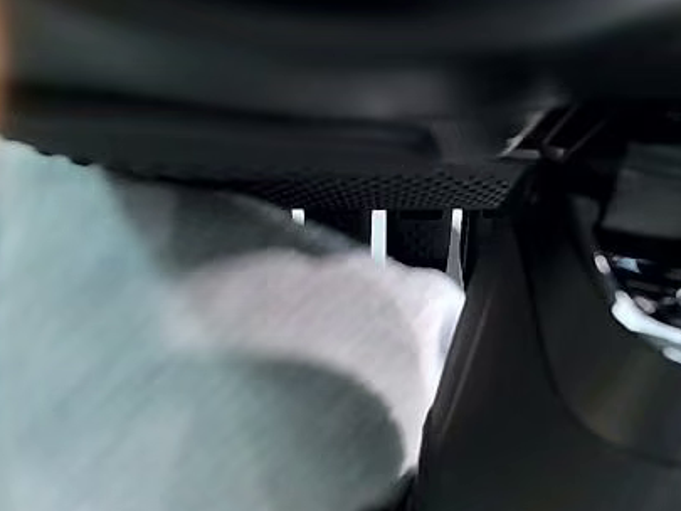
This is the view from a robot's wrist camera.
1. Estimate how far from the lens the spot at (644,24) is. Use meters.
0.046 m.
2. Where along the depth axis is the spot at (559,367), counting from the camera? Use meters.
That's 0.058 m.
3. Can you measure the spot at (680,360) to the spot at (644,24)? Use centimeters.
That's roughly 3.3 cm.
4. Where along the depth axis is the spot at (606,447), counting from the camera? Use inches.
It's about 2.2 in away.
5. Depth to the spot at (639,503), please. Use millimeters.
57 mm, roughly.
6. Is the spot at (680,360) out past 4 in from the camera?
no
